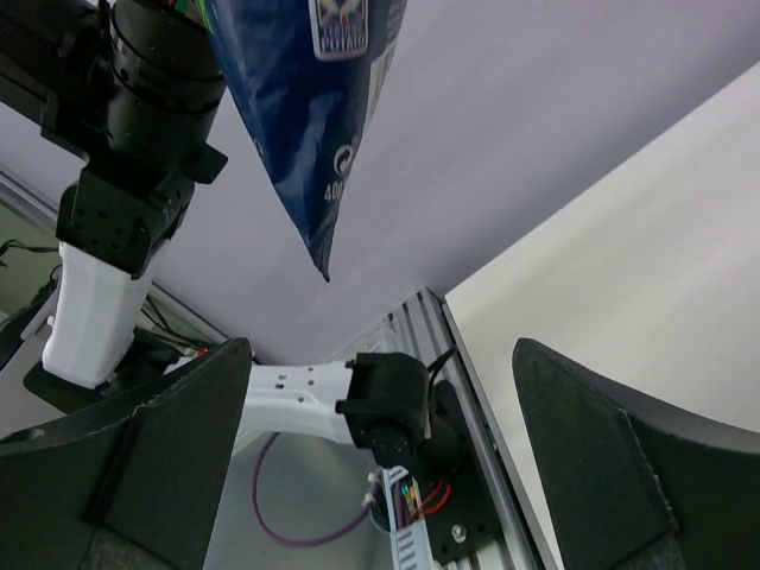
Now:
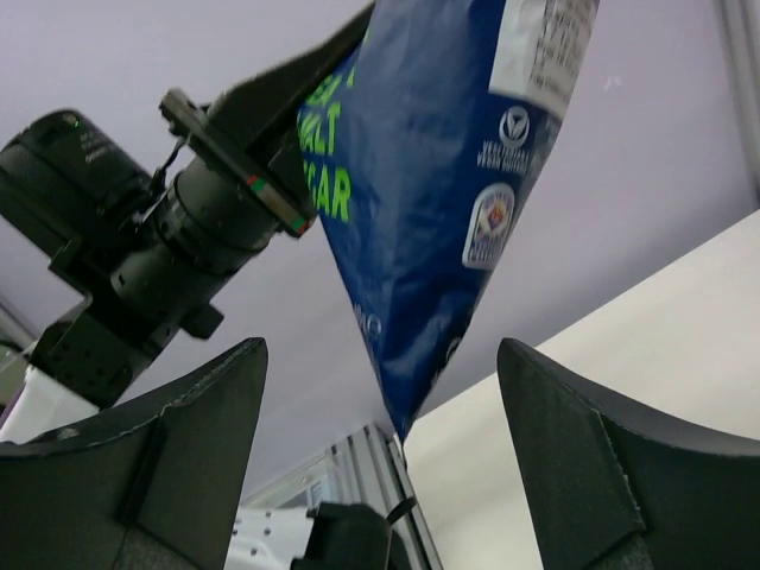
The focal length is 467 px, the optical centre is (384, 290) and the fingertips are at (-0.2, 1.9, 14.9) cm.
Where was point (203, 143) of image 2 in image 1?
out of view
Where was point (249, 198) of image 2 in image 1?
[181, 23]
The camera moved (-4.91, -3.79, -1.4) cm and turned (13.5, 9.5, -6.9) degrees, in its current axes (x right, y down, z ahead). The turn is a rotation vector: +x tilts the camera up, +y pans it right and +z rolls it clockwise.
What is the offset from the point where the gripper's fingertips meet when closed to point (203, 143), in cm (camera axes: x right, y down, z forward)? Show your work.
Same point in image 1: out of view, so can't triangulate
Depth ≈ 19.1 cm
Right of the camera = (x - centre x) × depth / focal length = (203 - 384) × 19.1 / 467 = -7.4 cm
Down from the camera = (y - centre y) × depth / focal length = (143 - 290) × 19.1 / 467 = -6.0 cm
From the fingertips = (right, down, depth) - fingertips = (-7.4, -6.0, 19.1) - (-0.2, 1.9, 14.9) = (-7.2, -7.9, 4.2) cm
Between the fingers? no
